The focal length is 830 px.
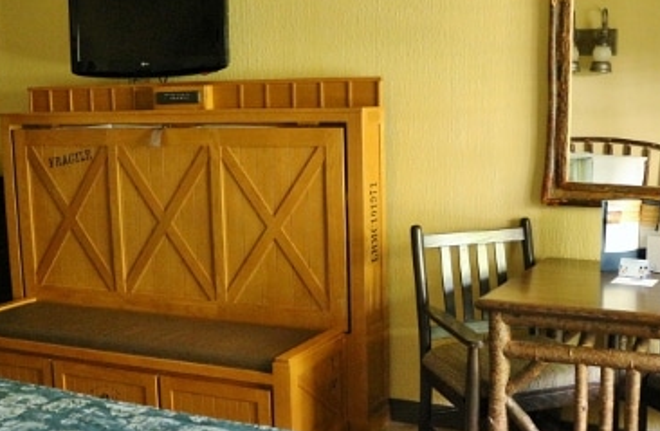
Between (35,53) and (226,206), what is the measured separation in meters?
1.50

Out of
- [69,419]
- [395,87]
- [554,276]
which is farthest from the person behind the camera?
[395,87]

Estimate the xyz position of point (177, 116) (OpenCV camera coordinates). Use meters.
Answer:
(-0.64, -0.42, 3.60)

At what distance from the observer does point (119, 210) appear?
3.78 meters

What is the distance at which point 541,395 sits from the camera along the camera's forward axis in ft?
9.12

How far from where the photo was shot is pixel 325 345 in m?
3.20

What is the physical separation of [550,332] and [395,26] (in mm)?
1388

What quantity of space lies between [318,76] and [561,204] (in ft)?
3.85

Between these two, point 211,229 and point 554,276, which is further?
point 211,229

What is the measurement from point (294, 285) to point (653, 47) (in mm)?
1675

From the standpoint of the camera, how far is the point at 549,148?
320 centimetres

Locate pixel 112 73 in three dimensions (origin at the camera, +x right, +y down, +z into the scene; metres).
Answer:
(-0.99, -0.65, 3.90)

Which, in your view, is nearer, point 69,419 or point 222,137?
point 69,419

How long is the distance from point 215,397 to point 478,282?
1120 millimetres

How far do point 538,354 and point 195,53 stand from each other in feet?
6.75

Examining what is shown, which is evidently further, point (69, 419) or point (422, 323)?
point (422, 323)

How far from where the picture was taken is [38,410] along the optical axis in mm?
2122

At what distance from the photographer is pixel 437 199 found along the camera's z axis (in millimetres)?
3450

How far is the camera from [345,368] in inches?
132

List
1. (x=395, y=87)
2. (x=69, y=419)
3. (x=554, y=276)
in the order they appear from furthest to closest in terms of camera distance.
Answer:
(x=395, y=87), (x=554, y=276), (x=69, y=419)

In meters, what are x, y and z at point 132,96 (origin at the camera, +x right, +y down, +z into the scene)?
(-0.92, -0.55, 3.97)

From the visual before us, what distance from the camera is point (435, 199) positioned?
11.3 ft

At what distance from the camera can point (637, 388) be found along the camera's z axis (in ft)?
8.06
